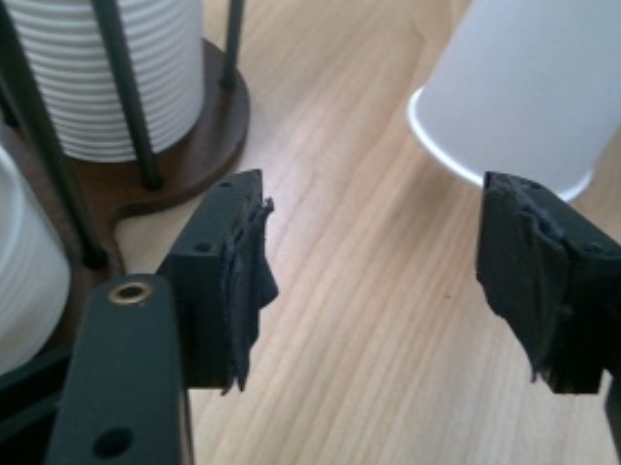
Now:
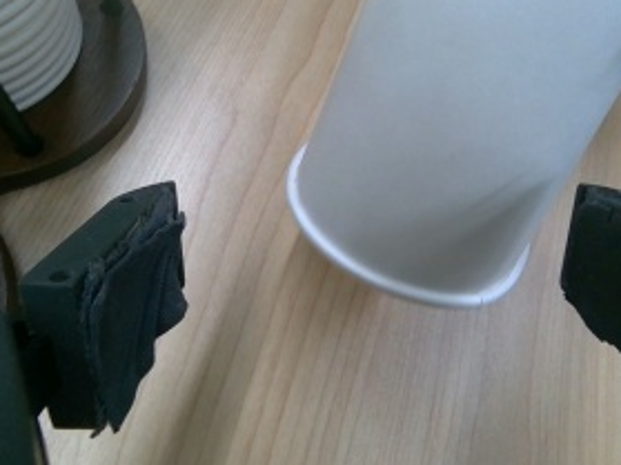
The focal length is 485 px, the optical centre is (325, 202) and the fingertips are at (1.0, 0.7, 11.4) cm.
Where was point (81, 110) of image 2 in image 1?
[194, 160]
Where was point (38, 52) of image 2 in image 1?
[173, 110]
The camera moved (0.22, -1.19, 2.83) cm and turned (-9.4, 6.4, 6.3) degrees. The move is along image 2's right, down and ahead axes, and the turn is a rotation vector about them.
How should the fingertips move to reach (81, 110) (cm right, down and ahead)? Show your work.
Match in image 1: (194, 160)
Lens distortion: small
Corrected for the turn = (194, 160) rotated by (9.4, -6.4, -6.3) degrees = (121, 94)
Parallax in x = 121 − 81 = 40 px
Pixels from centre = 121 − 325 = -204 px
Depth = (focal length × move right − pixels from centre × move ahead) / parallax = (485 × 0.22 − (-204) × 2.83) / 40 = (106.7 − (-577.32)) / 40 = 684.02 / 40 = 17.1 cm
Right of the camera = (x − centre x) × depth / focal length = (81 − 325) × 17.1 / 485 = -8.6 cm
Down from the camera = (y − centre y) × depth / focal length = (110 − 202) × 17.1 / 485 = -3.2 cm
Offset = (right, down, depth) − fingertips = (-8.6, -3.2, 17.1) − (1.0, 0.7, 11.4) = (-9.6, -3.9, 5.7) cm
Would closing now pinch that exact spot? no
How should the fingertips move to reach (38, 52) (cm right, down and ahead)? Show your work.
Match in image 1: (173, 110)
Lens distortion: small
Corrected for the turn = (173, 110) rotated by (9.4, -6.4, -6.3) degrees = (88, 40)
Parallax in x = 88 − 38 = 50 px
Pixels from centre = 88 − 325 = -237 px
Depth = (focal length × move right − pixels from centre × move ahead) / parallax = (485 × 0.22 − (-237) × 2.83) / 50 = (106.7 − (-670.71)) / 50 = 777.41 / 50 = 15.5 cm
Right of the camera = (x − centre x) × depth / focal length = (38 − 325) × 15.5 / 485 = -9.2 cm
Down from the camera = (y − centre y) × depth / focal length = (52 − 202) × 15.5 / 485 = -4.8 cm
Offset = (right, down, depth) − fingertips = (-9.2, -4.8, 15.5) − (1.0, 0.7, 11.4) = (-10.2, -5.5, 4.1) cm
Would closing now pinch that exact spot? no
